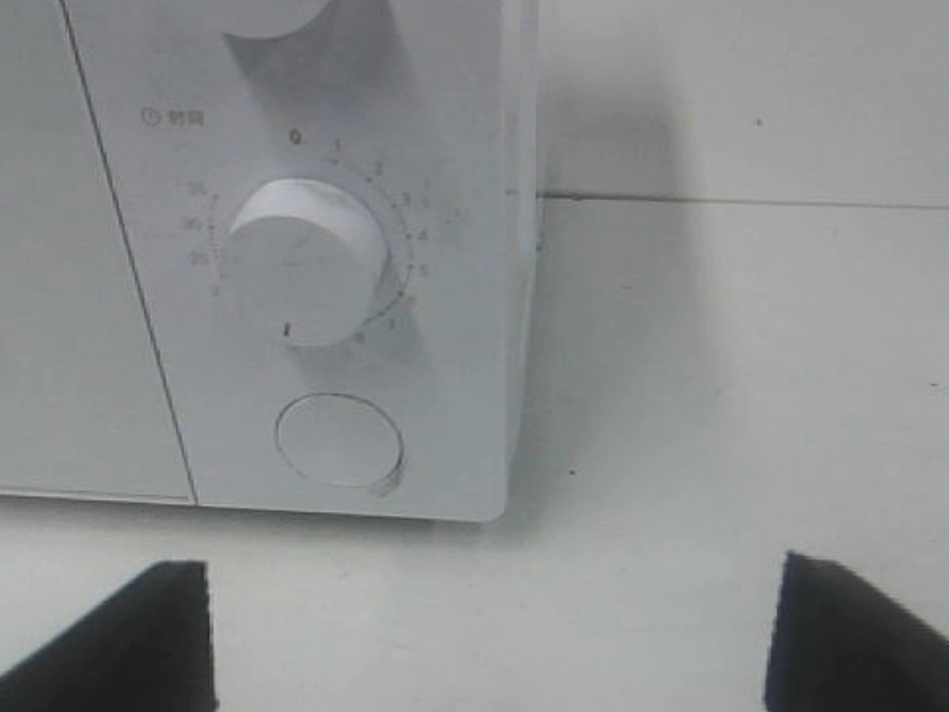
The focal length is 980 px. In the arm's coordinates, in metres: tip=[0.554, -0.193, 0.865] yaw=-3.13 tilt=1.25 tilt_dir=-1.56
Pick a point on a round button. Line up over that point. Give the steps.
Round button: at (339, 444)
Where the gripper would land: below the picture
Error right in the picture ≈ -0.038 m
Error up in the picture ≈ 0.132 m
Picture right, in the arm's axes = (cos(yaw), sin(yaw)) = (cos(-3.13), sin(-3.13)) = (-1.000, -0.012)
Picture up, in the arm's axes = (-sin(yaw), cos(yaw)) = (0.012, -1.000)
Move = error right · picture right + error up · picture up = -0.038 · (-1.000, -0.012) + 0.132 · (0.012, -1.000) = (0.040, -0.132) m
Target = tip + move = (0.554, -0.193) + (0.040, -0.132) = (0.594, -0.325) m
Distance to move = √(0.040² + (-0.132)²) = 0.138 m
Lined up before moving (within 0.02 m)? 0.138 ≥ 0.02, so no
